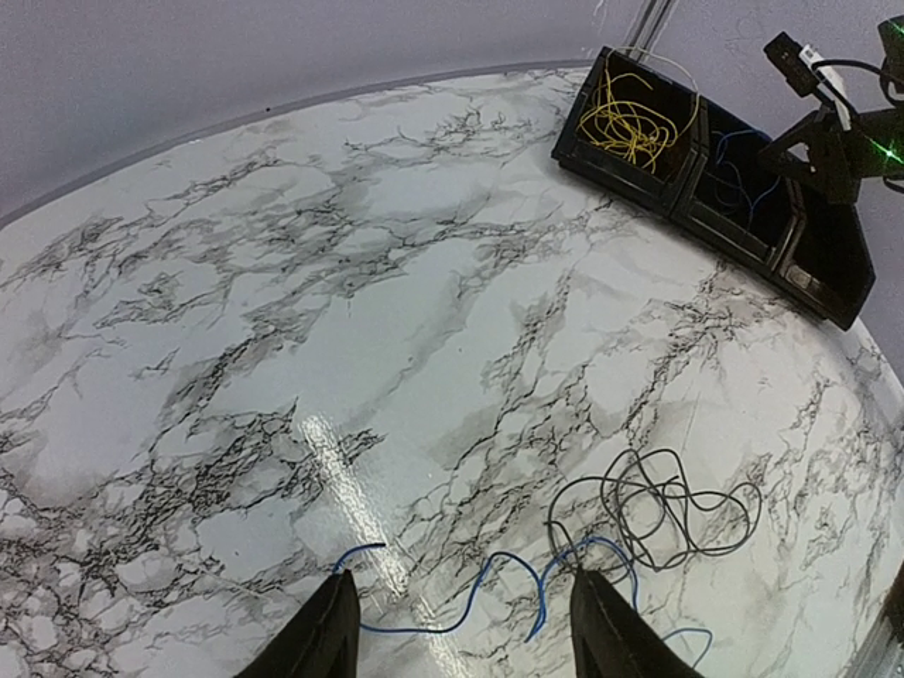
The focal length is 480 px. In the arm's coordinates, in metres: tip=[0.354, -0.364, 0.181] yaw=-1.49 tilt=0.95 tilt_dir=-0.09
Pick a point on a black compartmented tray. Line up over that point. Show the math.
Black compartmented tray: pixel (680, 165)
Where the gripper would land: (400, 590)
Offset right in the picture ≈ 0.228 m
Offset up in the picture ≈ 0.327 m
Picture right, in the arm's axes = (cos(yaw), sin(yaw)) = (cos(-1.49), sin(-1.49)) = (0.081, -0.997)
Picture up, in the arm's axes = (-sin(yaw), cos(yaw)) = (0.997, 0.081)
Move = offset right · picture right + offset up · picture up = 0.228 · (0.081, -0.997) + 0.327 · (0.997, 0.081) = (0.344, -0.201) m
Goal = tip + move = (0.354, -0.364) + (0.344, -0.201) = (0.698, -0.565) m
Distance to move = √(0.344² + (-0.201)²) = 0.398 m
Lined up to begin with (within 0.02 m)? 0.398 ≥ 0.02, so no
